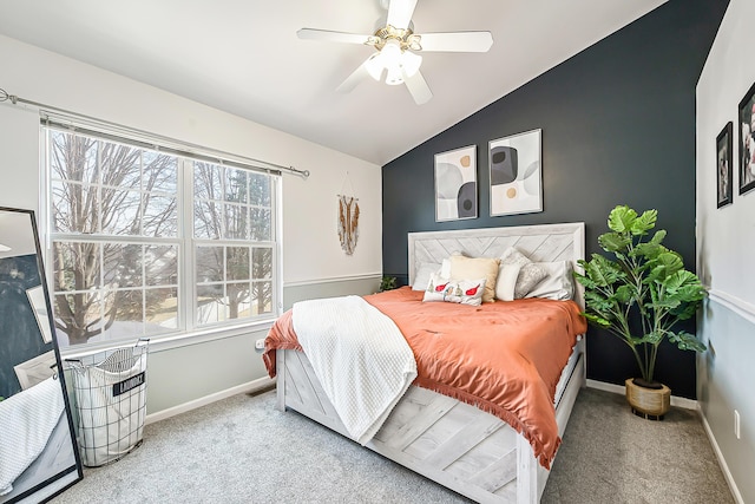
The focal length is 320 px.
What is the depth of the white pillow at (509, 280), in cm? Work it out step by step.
Opposite edges: (510, 264), (503, 301)
True span ≈ 34.4 cm
Apparent span = √((510 − 503)² + (301 − 264)²) = 38 px
Depth = focal length × true span / apparent span = 320 × 34.4 / 38 = 289.7 cm
